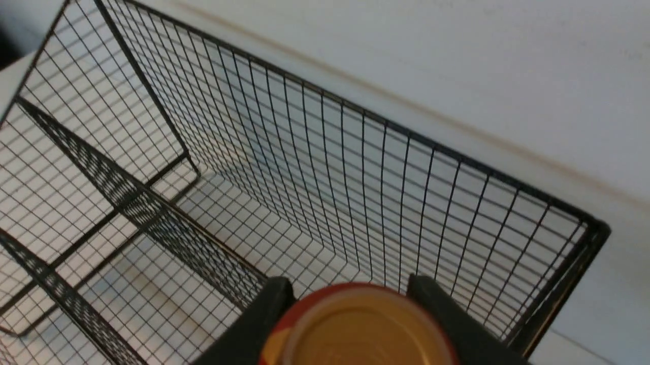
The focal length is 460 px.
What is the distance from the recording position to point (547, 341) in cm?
40.3

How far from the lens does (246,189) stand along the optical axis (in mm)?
511

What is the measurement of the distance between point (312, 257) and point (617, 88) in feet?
1.015

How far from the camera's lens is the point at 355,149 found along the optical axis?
35.1cm

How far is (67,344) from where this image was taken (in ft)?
1.414

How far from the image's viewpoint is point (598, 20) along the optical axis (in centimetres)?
19.2

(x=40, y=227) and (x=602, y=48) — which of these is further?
(x=40, y=227)

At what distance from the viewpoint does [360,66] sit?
1.032ft

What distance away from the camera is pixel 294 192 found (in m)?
0.498

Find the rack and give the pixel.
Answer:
(304,178)

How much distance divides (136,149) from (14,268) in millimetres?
183

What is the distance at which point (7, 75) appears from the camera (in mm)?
697

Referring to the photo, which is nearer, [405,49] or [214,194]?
[405,49]

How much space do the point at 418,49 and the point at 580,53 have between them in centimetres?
8.9

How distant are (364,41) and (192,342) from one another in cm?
30.2

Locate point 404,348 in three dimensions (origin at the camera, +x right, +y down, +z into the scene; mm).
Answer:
(12, 27, 79)

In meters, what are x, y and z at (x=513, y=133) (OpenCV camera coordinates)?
(0.103, -0.033, 0.268)

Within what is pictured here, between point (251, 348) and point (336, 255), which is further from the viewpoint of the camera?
point (336, 255)
